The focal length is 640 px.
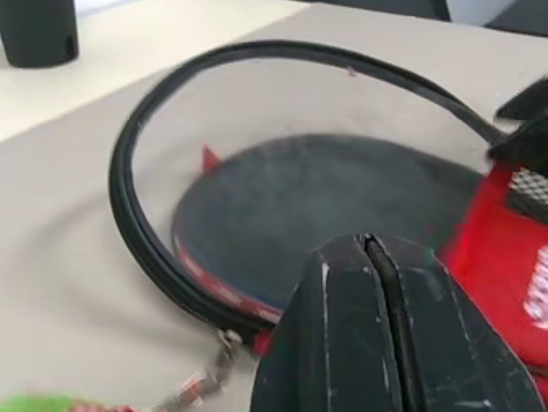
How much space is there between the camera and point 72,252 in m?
0.330

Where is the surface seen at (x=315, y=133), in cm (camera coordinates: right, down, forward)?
(2.4, -4.2, 37.3)

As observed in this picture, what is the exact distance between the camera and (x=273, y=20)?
74.4cm

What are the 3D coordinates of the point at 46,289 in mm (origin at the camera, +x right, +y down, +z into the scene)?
(-105, 39, 303)

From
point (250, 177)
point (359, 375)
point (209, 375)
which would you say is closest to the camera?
point (359, 375)

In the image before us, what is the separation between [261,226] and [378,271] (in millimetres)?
228

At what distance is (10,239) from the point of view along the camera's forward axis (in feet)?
1.118

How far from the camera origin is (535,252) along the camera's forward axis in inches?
10.10

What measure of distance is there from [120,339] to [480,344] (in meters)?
0.222

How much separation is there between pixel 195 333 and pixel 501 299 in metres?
0.124

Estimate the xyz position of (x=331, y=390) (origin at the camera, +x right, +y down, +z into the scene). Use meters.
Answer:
(0.006, 0.018, 0.061)

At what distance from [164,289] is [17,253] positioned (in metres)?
0.110

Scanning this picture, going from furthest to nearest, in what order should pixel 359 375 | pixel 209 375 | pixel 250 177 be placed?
pixel 250 177
pixel 209 375
pixel 359 375

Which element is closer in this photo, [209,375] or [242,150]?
[209,375]

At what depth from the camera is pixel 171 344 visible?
10.43 inches

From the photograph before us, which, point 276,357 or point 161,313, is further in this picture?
point 161,313

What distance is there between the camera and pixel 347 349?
6.5 cm

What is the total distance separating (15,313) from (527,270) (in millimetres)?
218

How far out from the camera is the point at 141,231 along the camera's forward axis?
10.17 inches

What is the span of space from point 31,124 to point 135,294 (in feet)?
0.790

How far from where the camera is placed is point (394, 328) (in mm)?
69

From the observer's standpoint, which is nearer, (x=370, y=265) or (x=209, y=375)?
(x=370, y=265)

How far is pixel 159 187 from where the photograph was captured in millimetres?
346
